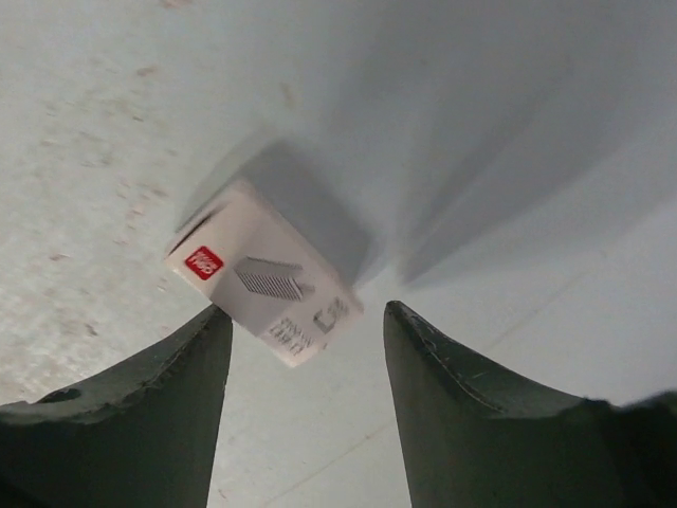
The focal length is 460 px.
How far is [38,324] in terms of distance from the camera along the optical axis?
14.1 centimetres

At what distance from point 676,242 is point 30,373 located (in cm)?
23.4

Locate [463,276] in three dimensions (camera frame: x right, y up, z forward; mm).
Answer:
(43, -8, 162)

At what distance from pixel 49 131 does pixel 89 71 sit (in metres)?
0.020

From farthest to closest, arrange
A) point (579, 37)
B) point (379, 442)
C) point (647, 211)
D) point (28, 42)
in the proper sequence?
point (379, 442), point (647, 211), point (579, 37), point (28, 42)

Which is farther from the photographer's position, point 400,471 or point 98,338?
point 400,471

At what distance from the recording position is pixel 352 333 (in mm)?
165

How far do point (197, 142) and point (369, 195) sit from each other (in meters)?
0.053

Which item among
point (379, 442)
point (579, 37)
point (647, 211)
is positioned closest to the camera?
point (579, 37)

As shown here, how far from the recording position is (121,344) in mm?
150

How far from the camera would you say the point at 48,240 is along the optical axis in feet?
0.425

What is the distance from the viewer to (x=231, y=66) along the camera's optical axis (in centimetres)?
11.8

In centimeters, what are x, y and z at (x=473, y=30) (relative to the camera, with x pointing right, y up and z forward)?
(3.6, 6.1, 12.6)

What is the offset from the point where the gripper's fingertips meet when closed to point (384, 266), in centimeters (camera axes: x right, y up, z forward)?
(2.6, 1.4, 0.6)

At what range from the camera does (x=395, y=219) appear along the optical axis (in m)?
0.147

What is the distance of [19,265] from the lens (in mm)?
131

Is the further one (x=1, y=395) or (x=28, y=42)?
(x=1, y=395)

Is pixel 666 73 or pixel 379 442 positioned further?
pixel 379 442

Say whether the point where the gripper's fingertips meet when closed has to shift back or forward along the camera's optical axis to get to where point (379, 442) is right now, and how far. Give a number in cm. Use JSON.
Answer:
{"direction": "forward", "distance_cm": 4.5}

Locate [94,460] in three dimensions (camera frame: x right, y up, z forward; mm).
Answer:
(-31, -26, 55)

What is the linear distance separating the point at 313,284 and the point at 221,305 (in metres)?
0.027

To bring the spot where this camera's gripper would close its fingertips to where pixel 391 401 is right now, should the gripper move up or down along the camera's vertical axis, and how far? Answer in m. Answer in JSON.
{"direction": "down", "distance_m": 0.041}

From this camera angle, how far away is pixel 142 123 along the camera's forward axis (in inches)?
4.73

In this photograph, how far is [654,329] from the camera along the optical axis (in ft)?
0.627

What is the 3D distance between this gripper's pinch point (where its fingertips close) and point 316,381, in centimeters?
3.8

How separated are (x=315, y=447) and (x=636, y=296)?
0.139 metres

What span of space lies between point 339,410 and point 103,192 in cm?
11.8
